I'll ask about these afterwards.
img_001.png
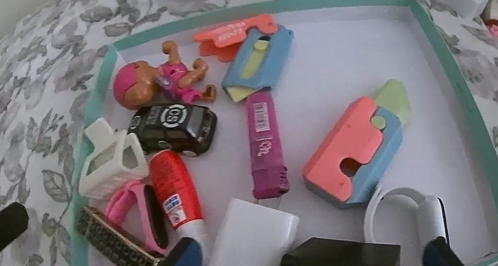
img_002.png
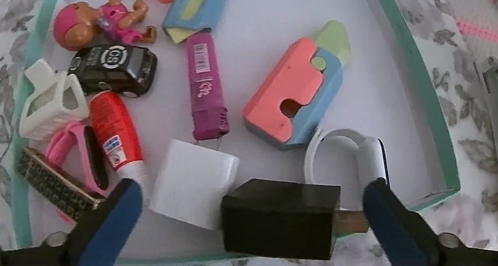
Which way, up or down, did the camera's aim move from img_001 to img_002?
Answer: Down
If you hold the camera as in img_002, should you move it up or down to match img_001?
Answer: Up
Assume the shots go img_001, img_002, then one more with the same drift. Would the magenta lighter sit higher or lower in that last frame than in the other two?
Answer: Higher
